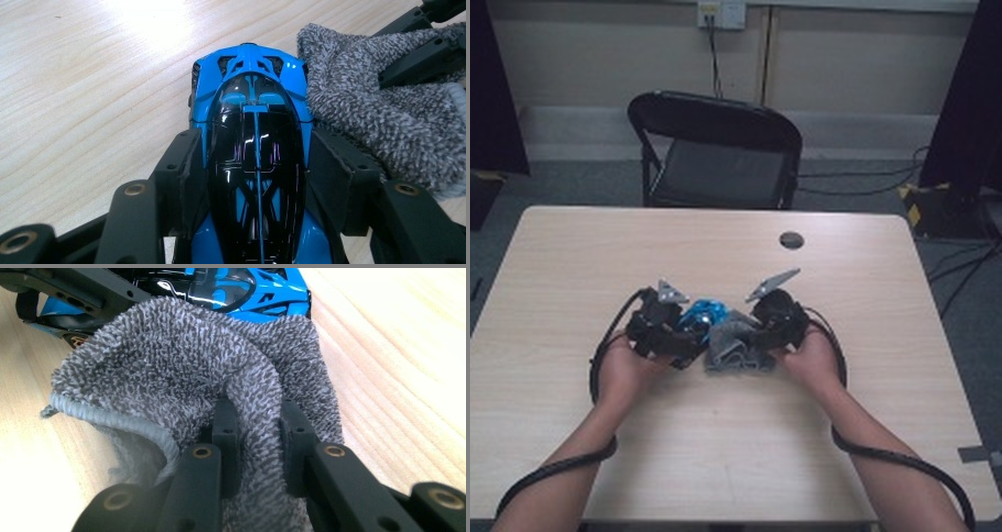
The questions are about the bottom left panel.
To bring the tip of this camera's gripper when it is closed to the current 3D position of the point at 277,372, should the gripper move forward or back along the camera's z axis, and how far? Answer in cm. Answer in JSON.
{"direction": "back", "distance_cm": 2.3}

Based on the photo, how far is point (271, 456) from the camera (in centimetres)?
6.7

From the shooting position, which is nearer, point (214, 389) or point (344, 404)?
point (214, 389)

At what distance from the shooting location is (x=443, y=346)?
0.130 metres

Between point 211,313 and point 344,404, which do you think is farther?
point 344,404

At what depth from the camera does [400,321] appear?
0.450ft

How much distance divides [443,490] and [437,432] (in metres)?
0.081

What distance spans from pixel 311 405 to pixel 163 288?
89 mm

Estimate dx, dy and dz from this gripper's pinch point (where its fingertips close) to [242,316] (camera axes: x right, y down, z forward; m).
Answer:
(-0.004, -0.048, 0.006)

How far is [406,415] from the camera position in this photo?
119 mm

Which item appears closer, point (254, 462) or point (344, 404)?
point (254, 462)

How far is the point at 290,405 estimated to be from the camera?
0.080m

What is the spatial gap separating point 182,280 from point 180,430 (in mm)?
79

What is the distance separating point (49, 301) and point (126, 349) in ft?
0.267

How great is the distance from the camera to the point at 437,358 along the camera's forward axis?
0.419ft

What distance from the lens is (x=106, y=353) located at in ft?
0.238

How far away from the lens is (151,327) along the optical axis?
0.077 m

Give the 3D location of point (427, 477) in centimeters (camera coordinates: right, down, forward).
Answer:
(8.9, 3.6, 10.9)

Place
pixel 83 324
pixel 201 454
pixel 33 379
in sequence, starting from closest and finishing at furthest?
pixel 201 454 < pixel 83 324 < pixel 33 379

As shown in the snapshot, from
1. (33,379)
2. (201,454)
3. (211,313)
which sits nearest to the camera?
(201,454)

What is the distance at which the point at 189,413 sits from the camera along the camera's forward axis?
0.081m

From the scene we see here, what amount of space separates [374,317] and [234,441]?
0.411 feet

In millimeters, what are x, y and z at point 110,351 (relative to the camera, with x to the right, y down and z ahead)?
(-38, -15, 73)

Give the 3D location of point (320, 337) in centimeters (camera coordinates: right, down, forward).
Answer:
(5.0, -3.6, 13.7)

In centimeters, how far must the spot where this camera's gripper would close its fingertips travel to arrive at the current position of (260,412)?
4.0

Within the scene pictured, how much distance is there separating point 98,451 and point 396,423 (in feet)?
0.500

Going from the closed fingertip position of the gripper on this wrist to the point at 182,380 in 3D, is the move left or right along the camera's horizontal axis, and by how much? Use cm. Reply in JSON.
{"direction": "left", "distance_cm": 2.6}
